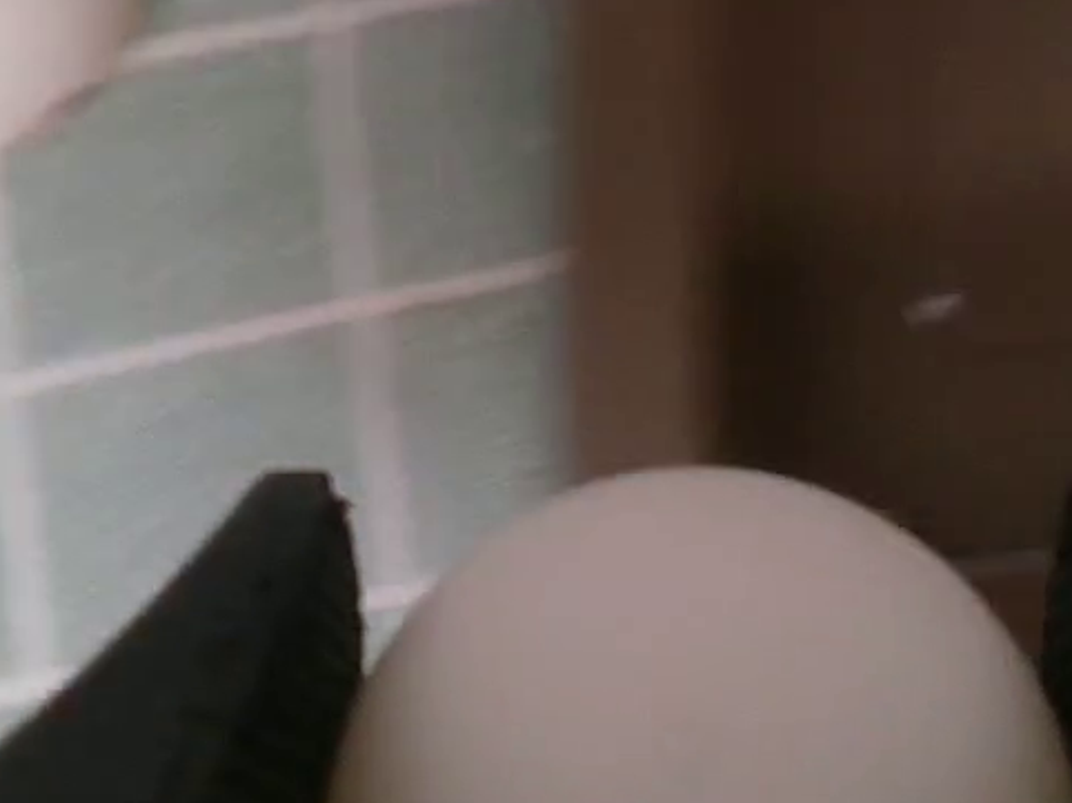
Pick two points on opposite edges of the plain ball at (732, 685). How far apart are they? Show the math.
True size: about 3.5 cm
Opposite edges: (368, 685), (1037, 685)
Size in pixels = 1037 - 368 = 669 px
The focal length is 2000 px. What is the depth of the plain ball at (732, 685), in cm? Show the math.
Distance = focal length * true size / size in pixels = 2000 * 3.5 / 669 = 10.5 cm
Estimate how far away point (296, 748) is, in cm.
9.8
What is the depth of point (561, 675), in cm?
10.0
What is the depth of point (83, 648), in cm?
27.1
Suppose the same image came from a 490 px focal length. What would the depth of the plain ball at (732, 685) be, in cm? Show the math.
Distance = focal length * true size / size in pixels = 490 * 3.5 / 669 = 2.6 cm
